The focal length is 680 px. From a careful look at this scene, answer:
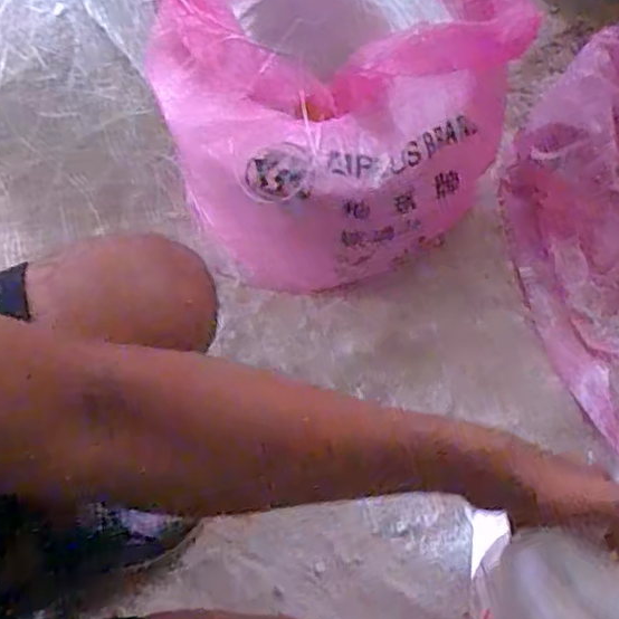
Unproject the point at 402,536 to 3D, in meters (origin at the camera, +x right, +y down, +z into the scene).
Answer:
(0.104, 0.249, 0.763)

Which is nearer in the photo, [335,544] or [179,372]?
[179,372]

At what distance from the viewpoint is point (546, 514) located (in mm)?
426

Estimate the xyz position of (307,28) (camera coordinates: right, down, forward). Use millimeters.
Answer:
(-2, -279, 658)

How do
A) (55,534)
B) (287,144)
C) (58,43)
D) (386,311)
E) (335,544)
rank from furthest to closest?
(58,43) > (386,311) > (335,544) > (55,534) > (287,144)

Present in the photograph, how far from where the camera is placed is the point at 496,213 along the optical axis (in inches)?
33.05

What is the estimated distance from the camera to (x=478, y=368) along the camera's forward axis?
0.847 m

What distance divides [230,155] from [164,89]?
0.284ft

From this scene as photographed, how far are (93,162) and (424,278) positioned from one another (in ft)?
1.517

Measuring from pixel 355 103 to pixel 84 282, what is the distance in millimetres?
315

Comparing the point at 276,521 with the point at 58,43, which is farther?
the point at 58,43

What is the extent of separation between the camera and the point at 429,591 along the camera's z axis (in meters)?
0.742

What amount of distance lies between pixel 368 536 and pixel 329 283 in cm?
29.6

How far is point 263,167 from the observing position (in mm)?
608

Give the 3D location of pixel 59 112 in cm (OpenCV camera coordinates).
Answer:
(-34.8, -27.8, 97.3)

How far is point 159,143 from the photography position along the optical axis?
0.894 meters

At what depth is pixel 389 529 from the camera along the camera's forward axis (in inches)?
30.24

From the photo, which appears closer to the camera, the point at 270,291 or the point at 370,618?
the point at 370,618

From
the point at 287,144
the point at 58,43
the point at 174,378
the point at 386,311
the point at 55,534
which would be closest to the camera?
the point at 174,378

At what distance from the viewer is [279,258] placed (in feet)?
2.736

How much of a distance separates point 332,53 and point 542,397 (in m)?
0.481

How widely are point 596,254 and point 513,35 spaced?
0.339 m

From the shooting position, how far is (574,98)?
0.808 meters
